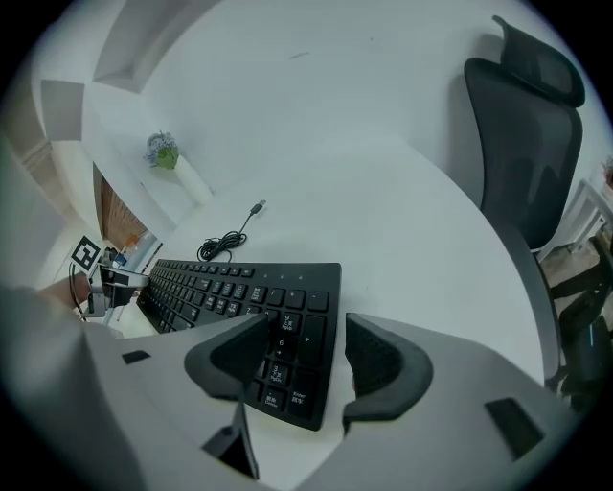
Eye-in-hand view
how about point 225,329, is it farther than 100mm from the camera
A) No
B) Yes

A

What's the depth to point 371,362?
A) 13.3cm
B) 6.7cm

B

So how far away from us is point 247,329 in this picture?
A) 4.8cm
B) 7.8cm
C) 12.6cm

B

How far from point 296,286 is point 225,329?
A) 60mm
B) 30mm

A

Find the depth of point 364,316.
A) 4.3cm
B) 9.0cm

B

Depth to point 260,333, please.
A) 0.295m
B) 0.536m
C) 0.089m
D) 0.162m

C

